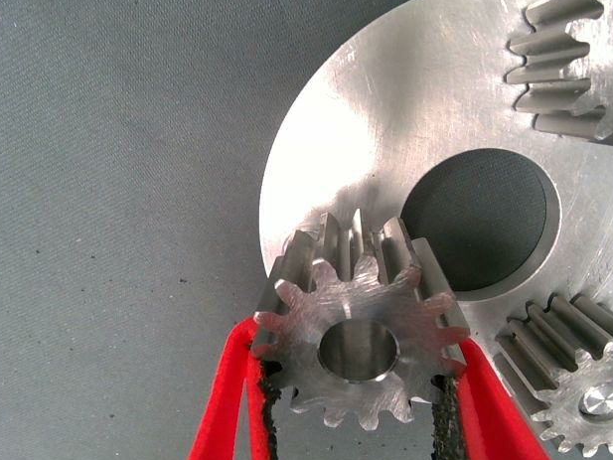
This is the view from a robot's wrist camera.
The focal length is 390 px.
the spot at [20, 160] depth estimate (millimetres)	120
camera range to the spot at [431, 318] (millimetres)	72
range to the spot at [538, 267] (millimetres)	120
the spot at [81, 163]/the spot at [324, 450] farther from lens	spot at [324, 450]
nearer to lens (the spot at [587, 288] / the spot at [585, 52])	spot at [585, 52]
Euclidean the spot at [324, 450]–the spot at [20, 160] (millimetres)	153
